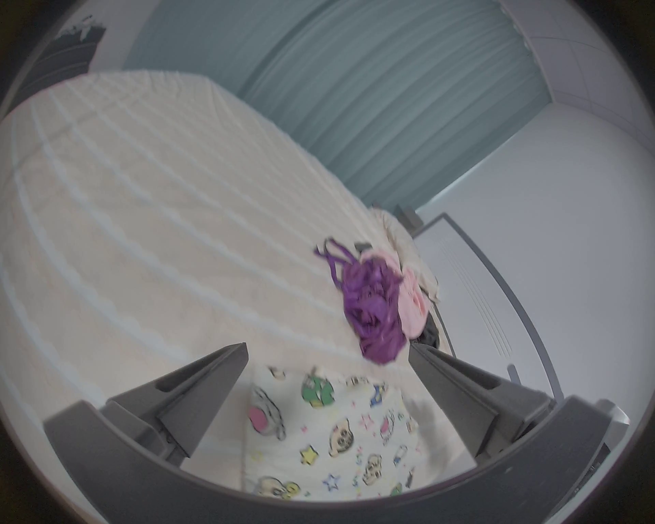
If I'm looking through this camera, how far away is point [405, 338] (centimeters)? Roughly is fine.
36
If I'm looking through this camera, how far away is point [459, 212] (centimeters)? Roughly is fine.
119
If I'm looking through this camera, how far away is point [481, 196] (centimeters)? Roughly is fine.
107
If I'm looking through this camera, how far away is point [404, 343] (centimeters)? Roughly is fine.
35
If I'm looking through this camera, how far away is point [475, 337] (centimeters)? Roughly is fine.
71
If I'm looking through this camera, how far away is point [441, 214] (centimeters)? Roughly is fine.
130
